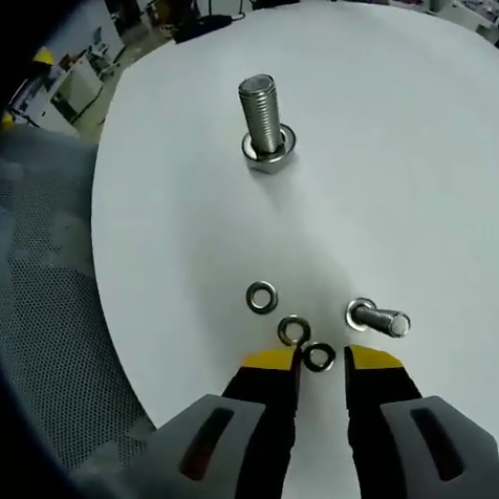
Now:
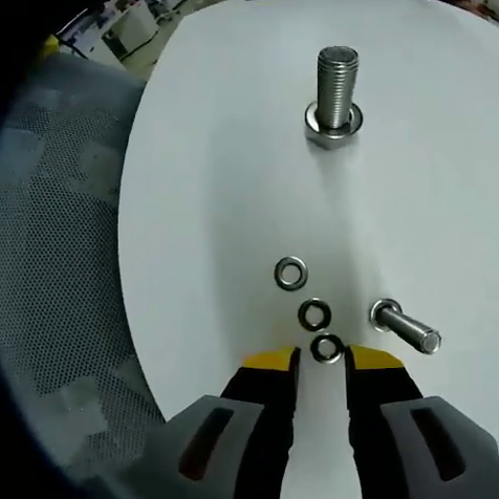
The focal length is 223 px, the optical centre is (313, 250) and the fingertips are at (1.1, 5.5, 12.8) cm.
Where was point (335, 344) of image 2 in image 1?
[326, 351]
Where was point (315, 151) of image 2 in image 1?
[259, 178]
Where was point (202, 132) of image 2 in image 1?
[156, 182]
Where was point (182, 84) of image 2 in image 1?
[131, 139]
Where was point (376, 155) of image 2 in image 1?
[319, 167]
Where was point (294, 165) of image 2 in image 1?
[243, 194]
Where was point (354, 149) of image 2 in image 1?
[297, 167]
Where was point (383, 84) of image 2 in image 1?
[313, 98]
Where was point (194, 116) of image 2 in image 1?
[146, 169]
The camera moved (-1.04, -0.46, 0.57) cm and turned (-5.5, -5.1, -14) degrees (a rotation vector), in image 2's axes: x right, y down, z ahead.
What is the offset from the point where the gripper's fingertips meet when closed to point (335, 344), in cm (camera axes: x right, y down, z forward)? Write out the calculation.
Same point in image 1: (326, 351)
Lens distortion: too large to triangulate
Depth ≈ 12.1 cm
Right of the camera ≈ 1.3 cm
Down from the camera ≈ 5.4 cm
From the fingertips = (right, down, depth) - fingertips = (1.3, 5.4, 12.1) - (1.1, 5.5, 12.8) = (0.2, -0.1, -0.7) cm
Between the fingers? yes
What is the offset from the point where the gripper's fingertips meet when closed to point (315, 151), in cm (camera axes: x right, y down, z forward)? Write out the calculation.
Same point in image 1: (259, 178)
Lens distortion: too large to triangulate
Depth ≈ 13.4 cm
Right of the camera ≈ 0.1 cm
Down from the camera ≈ -6.4 cm
From the fingertips = (right, down, depth) - fingertips = (0.1, -6.4, 13.4) - (1.1, 5.5, 12.8) = (-1.0, -11.9, 0.6) cm
Between the fingers? no
